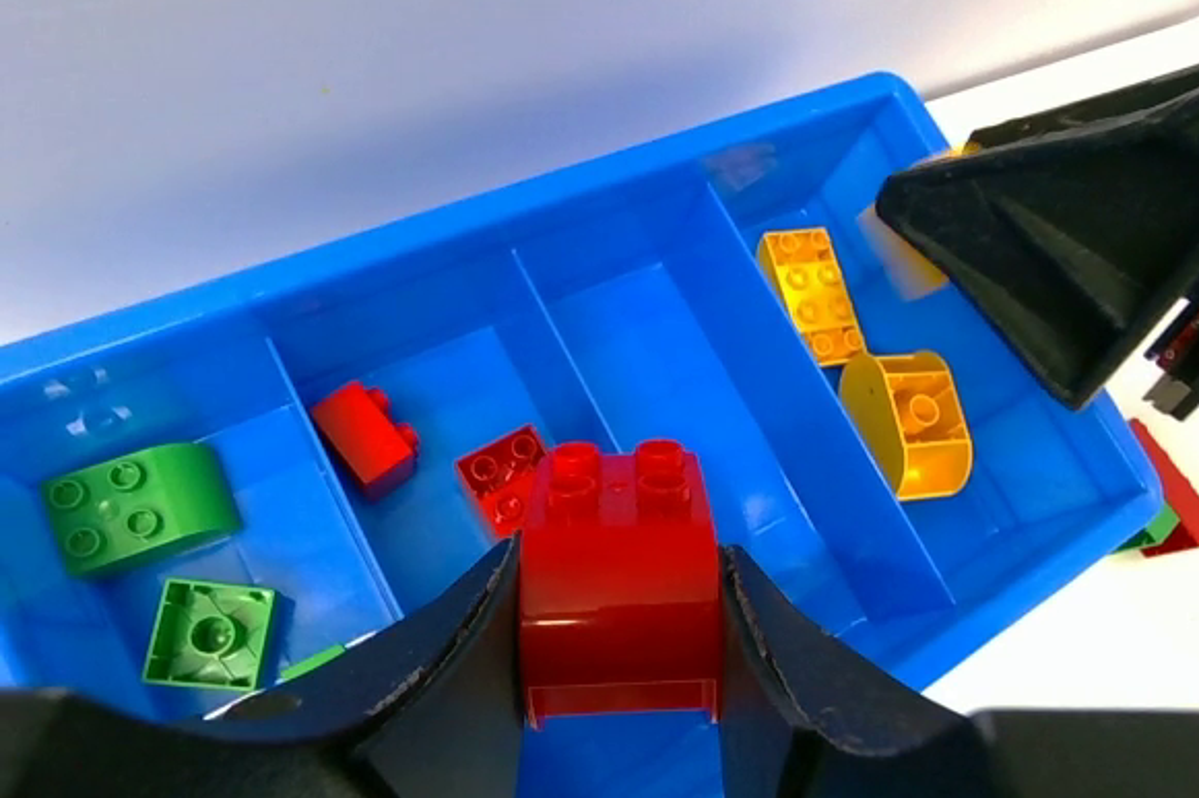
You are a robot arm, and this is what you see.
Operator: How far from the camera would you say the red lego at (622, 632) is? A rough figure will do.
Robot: Looks like 5 in.
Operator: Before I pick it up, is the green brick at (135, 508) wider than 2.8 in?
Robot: no
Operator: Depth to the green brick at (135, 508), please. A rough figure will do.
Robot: Somewhere near 10 in.
